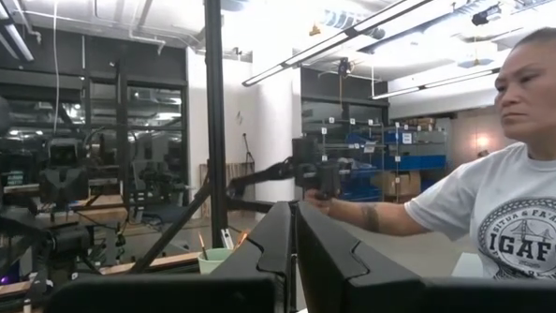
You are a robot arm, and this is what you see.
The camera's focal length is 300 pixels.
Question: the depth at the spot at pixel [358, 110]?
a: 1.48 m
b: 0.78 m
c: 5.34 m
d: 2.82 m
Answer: c

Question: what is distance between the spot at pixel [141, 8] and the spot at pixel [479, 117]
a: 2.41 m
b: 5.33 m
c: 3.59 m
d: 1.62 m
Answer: b

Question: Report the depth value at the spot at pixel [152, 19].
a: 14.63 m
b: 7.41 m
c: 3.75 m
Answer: c

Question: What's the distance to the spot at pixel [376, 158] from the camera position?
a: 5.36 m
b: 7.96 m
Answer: a

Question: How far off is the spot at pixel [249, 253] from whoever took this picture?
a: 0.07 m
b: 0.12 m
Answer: a

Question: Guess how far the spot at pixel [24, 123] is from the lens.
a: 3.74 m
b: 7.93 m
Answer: a

